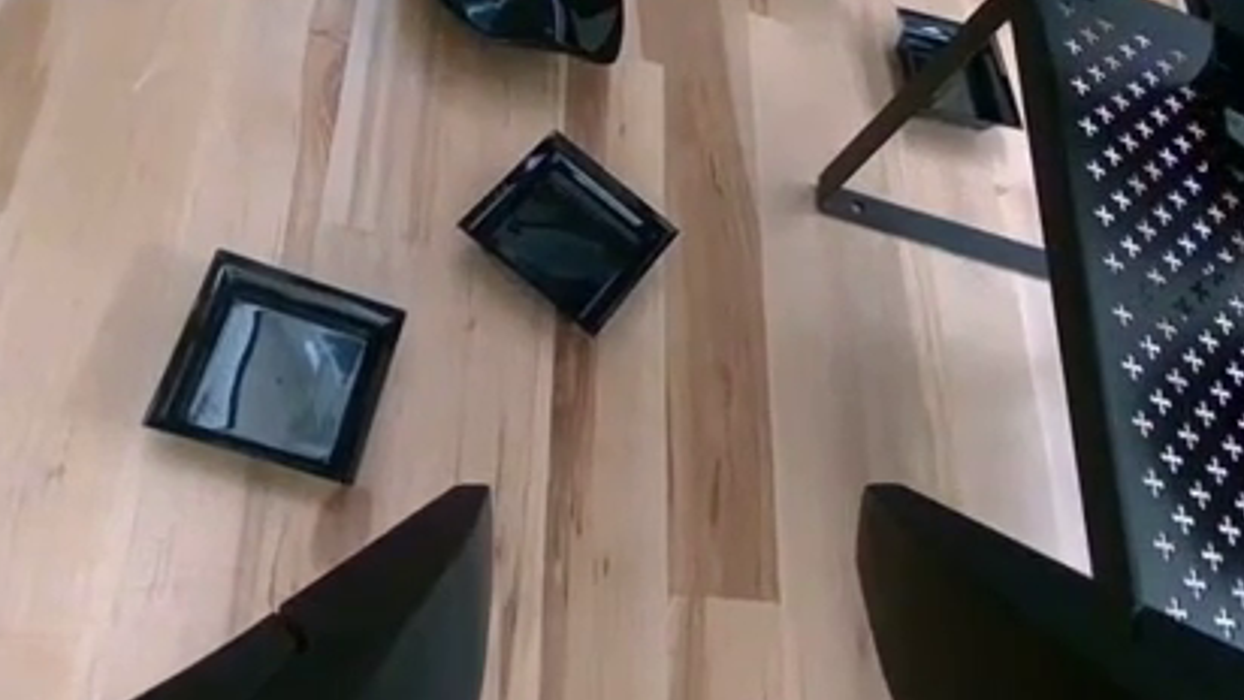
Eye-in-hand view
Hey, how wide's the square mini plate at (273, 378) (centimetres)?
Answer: 6.1 cm
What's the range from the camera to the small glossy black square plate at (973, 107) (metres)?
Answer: 0.477 m
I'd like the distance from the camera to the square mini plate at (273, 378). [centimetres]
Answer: 30.1 cm
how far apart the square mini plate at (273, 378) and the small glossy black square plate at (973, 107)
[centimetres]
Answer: 35.8 cm
